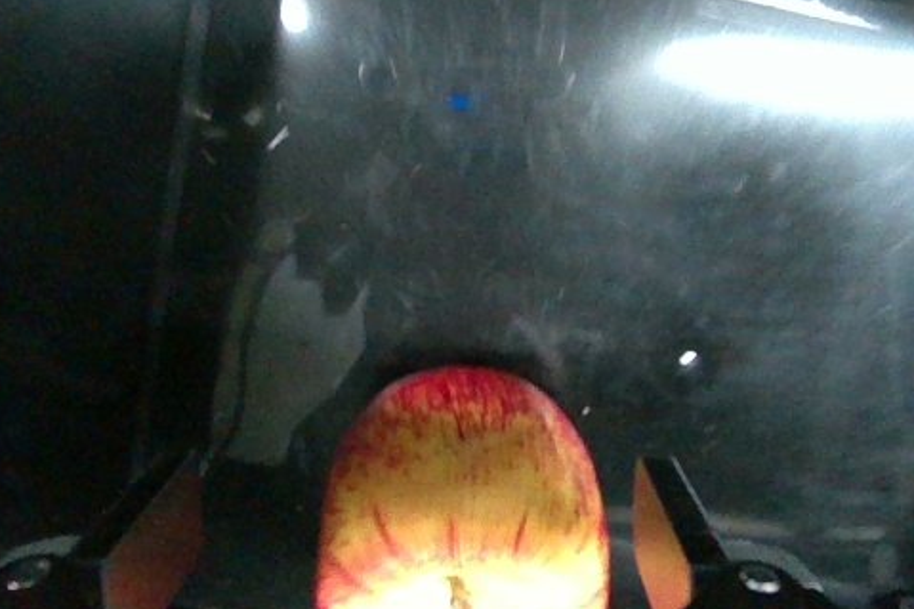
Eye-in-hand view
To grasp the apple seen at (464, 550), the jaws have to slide right.
